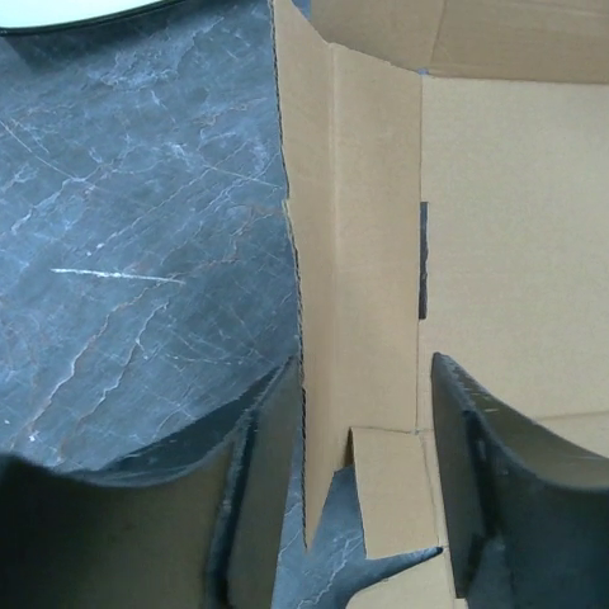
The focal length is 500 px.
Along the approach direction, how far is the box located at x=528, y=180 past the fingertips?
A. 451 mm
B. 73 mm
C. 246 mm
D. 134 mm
D

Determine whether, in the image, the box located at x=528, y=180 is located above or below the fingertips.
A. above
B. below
A

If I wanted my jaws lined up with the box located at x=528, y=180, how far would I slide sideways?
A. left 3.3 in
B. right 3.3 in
B

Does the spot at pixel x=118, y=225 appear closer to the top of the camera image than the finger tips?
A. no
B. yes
B

